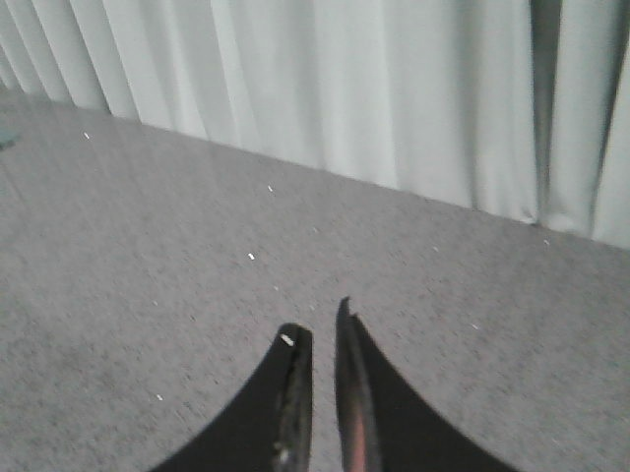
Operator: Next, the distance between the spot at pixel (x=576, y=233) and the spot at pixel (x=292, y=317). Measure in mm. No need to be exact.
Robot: about 365 millimetres
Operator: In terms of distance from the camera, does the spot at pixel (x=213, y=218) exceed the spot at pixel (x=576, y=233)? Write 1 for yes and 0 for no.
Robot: 1
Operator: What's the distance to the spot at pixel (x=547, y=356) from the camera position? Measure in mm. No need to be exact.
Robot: about 475 millimetres
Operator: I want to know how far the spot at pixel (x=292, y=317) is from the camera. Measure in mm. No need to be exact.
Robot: about 549 millimetres
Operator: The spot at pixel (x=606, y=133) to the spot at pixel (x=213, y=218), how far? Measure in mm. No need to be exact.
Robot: about 511 millimetres
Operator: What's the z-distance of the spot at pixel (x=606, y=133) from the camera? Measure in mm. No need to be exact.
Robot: about 528 millimetres
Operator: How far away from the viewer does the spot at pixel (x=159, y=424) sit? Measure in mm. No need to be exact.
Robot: about 463 millimetres
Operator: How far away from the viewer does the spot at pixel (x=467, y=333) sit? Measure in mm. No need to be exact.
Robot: about 506 millimetres
